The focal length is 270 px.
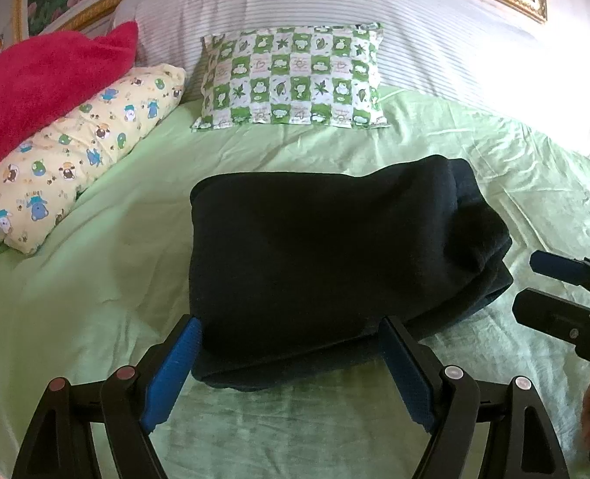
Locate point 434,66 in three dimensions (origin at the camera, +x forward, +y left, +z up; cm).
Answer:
(42.3, -29.7, 36.7)

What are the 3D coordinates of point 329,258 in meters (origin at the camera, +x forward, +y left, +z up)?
(0.154, -0.020, -0.011)

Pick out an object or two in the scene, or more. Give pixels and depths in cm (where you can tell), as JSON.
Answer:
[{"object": "yellow cartoon pillow", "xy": [69, 157], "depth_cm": 27.4}, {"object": "dark pants", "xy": [330, 257], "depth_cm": 15.4}, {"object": "green checked pillow", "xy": [295, 79], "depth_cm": 40.0}, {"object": "striped white bolster", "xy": [426, 27]}, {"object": "green bedsheet", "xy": [77, 292], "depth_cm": 19.3}, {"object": "red towel", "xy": [34, 88]}]

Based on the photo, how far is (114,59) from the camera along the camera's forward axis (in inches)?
13.10

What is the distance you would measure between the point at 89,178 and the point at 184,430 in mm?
385

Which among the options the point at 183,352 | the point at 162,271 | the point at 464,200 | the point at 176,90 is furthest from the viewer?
the point at 176,90

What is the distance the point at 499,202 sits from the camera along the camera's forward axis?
0.980 ft

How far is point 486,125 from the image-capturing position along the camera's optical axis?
0.435 meters

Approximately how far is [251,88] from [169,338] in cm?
44.3

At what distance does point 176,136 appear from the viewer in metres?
0.431

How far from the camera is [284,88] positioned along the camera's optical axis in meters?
0.406

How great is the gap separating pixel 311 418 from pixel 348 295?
0.258 feet

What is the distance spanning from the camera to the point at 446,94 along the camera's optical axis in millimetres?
459

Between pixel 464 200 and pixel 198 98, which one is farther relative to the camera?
pixel 198 98

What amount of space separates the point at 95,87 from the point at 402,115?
0.566m

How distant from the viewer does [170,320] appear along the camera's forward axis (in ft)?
0.601

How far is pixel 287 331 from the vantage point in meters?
0.125

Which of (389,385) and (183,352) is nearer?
(183,352)
